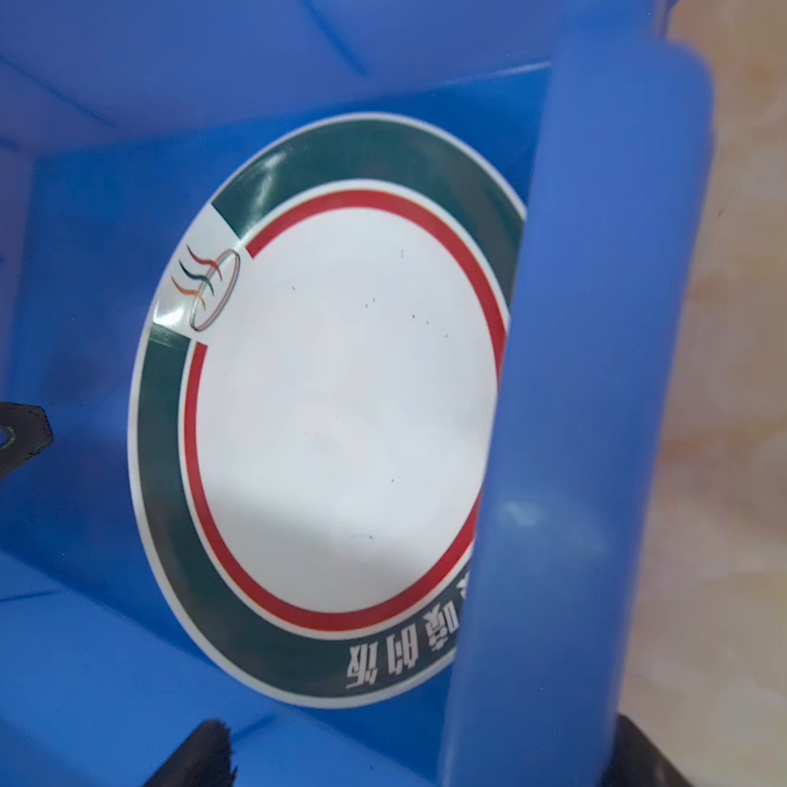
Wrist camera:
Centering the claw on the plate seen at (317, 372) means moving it 3 centimetres to the left and 3 centimetres up.
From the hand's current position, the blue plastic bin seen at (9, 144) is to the left.
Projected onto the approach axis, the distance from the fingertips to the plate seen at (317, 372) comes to 11 centimetres.
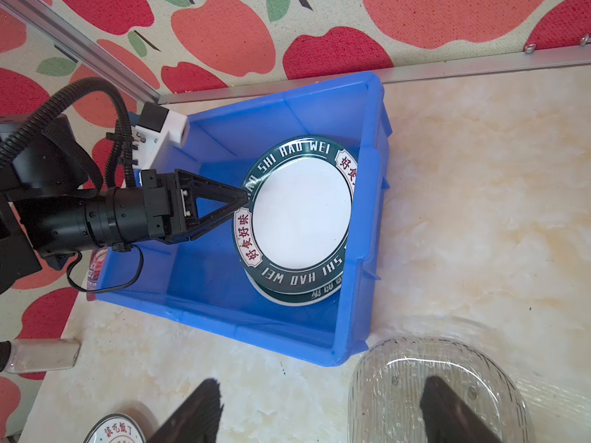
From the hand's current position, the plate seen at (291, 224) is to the left.
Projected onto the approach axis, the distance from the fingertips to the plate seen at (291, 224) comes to 26 centimetres.
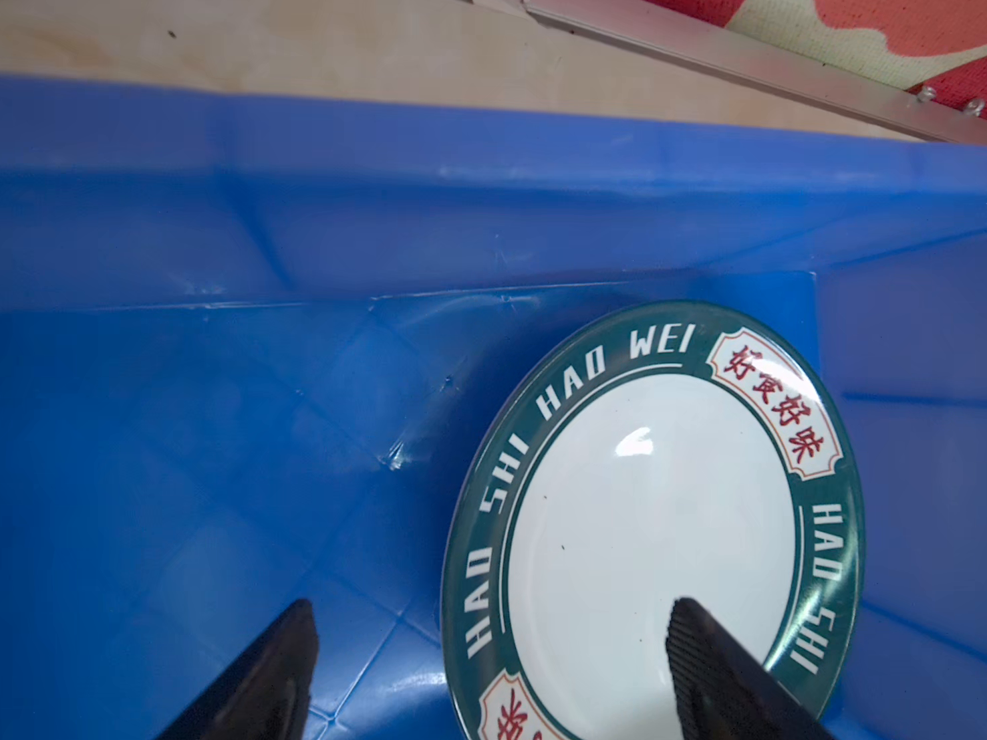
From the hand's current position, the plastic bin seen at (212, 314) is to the left.
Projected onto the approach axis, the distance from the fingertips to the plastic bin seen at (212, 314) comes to 7 centimetres.
